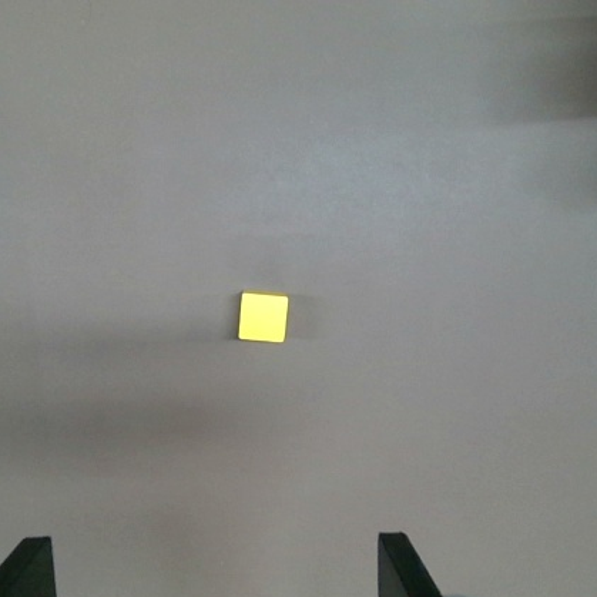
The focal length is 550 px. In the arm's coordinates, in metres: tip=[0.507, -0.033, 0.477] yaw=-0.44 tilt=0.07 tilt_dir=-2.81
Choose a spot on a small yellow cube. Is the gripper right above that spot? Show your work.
Small yellow cube: pixel (264, 309)
Going straight down, the gripper lands at: (258, 334)
Offset right in the picture ≈ 0.007 m
Offset up in the picture ≈ 0.027 m
Picture right, in the arm's axes = (cos(yaw), sin(yaw)) = (cos(-0.44), sin(-0.44)) = (0.905, -0.426)
Picture up, in the arm's axes = (-sin(yaw), cos(yaw)) = (0.426, 0.905)
Move = offset right · picture right + offset up · picture up = 0.007 · (0.905, -0.426) + 0.027 · (0.426, 0.905) = (0.018, 0.021) m
Target = tip + move = (0.507, -0.033) + (0.018, 0.021) = (0.525, -0.012) m
Distance to move = √(0.018² + 0.021²) = 0.028 m
Lined up (within 0.02 m)? 0.028 ≥ 0.02, so no
